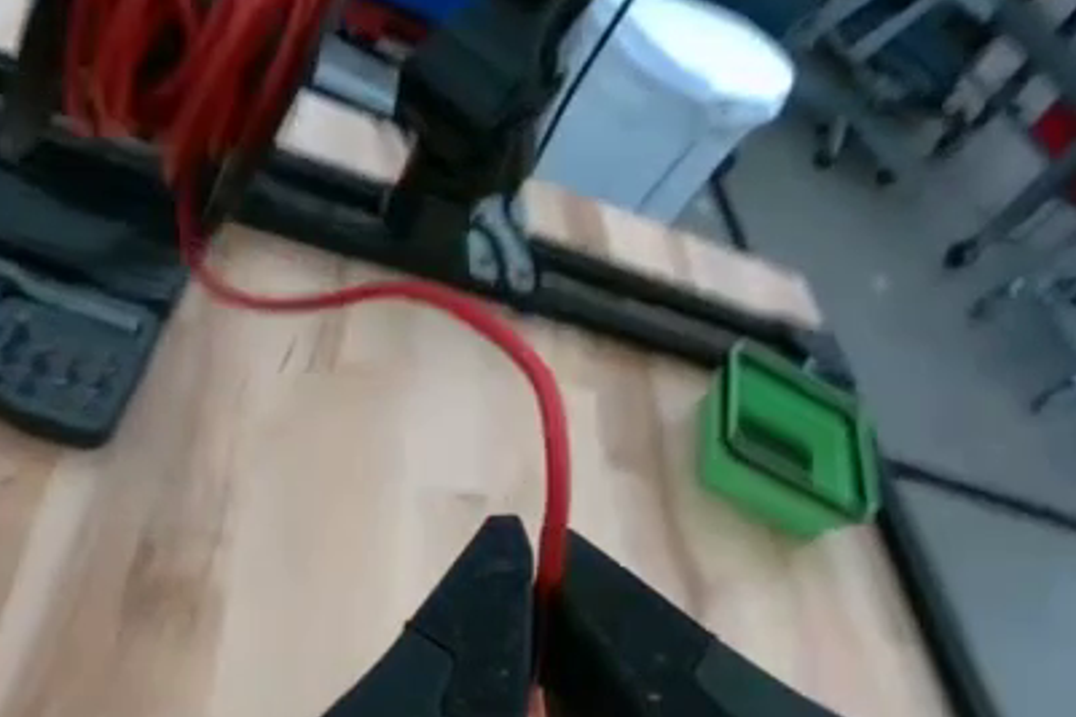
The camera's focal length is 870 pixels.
Q1. The green bin: how wide? Measure in mm. Just the number.
A1. 129

Q2. Please tell me the depth of the green bin as seen from the camera. Measure in mm. Just the number.
A2. 622

